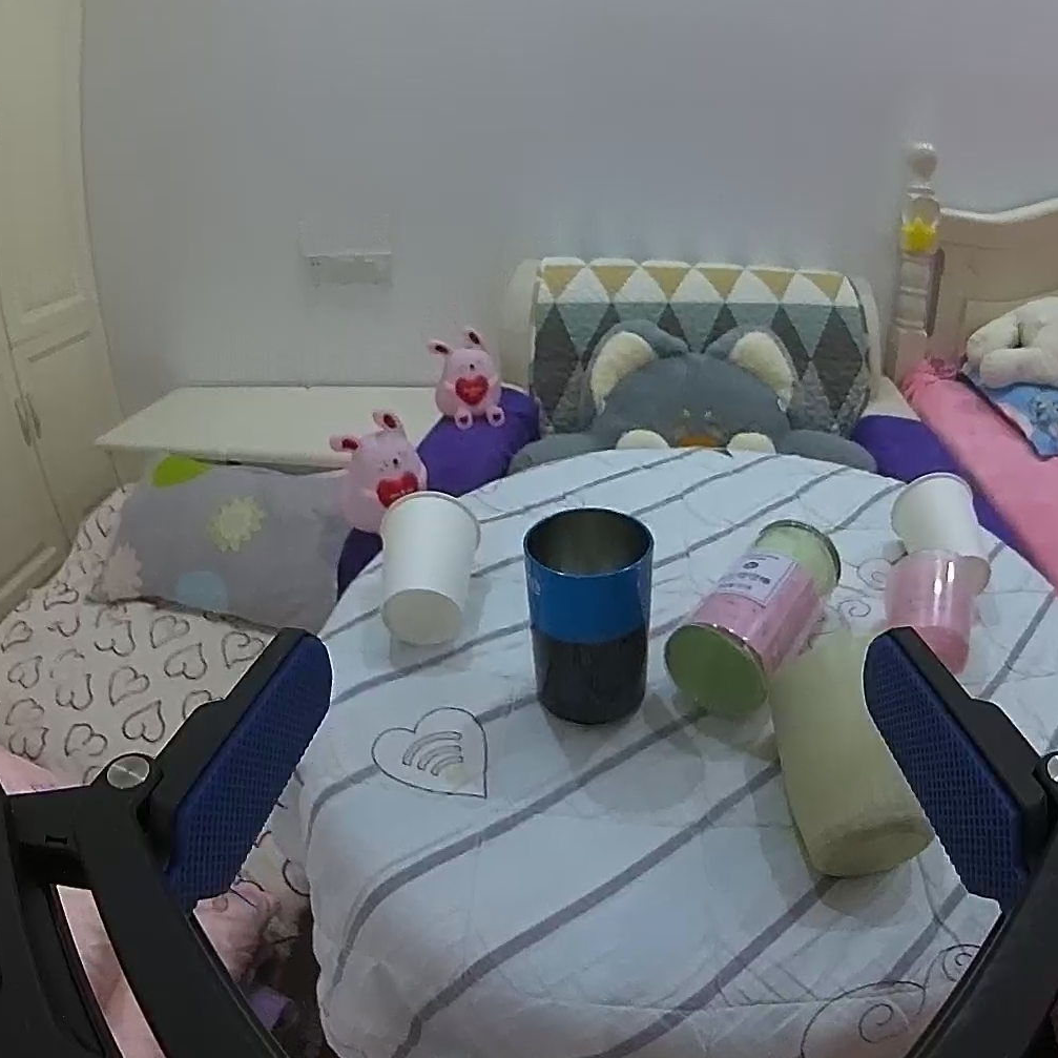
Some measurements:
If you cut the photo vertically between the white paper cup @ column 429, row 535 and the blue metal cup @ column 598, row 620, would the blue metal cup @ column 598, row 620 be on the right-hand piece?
yes

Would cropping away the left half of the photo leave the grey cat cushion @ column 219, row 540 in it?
no

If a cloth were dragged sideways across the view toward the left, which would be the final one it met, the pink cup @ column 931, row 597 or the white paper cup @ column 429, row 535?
the white paper cup

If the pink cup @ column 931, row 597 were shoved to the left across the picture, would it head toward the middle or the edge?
the middle

